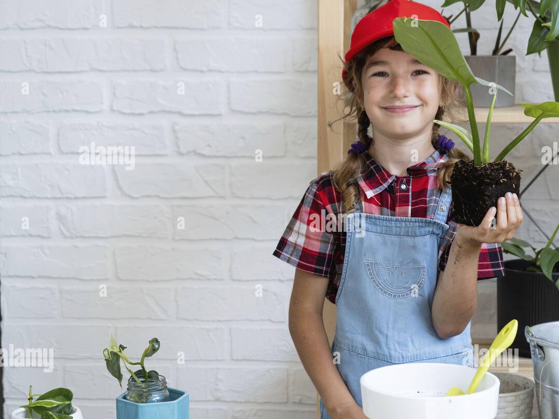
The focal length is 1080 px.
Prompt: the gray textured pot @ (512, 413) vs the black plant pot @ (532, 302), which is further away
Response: the black plant pot

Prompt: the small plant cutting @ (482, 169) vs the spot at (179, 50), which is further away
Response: the spot at (179, 50)

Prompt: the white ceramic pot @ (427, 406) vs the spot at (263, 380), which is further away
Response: the spot at (263, 380)

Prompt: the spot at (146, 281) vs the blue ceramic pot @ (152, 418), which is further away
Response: the spot at (146, 281)

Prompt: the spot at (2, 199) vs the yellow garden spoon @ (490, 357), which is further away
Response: the spot at (2, 199)

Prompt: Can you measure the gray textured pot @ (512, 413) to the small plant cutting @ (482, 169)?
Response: 36 centimeters

